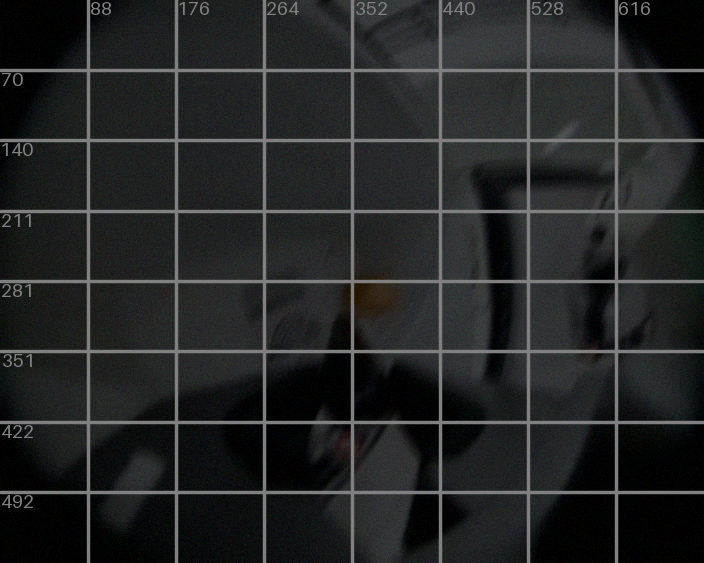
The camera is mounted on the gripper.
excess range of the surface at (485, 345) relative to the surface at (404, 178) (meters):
0.12
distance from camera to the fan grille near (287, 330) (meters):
0.20
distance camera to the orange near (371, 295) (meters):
0.23
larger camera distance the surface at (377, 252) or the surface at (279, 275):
surface at (377, 252)
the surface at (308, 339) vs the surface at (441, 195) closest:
surface at (441, 195)
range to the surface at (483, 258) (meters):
0.20
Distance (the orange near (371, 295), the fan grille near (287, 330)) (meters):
0.12
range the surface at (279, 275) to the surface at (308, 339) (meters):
0.10
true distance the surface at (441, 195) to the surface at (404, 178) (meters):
0.11
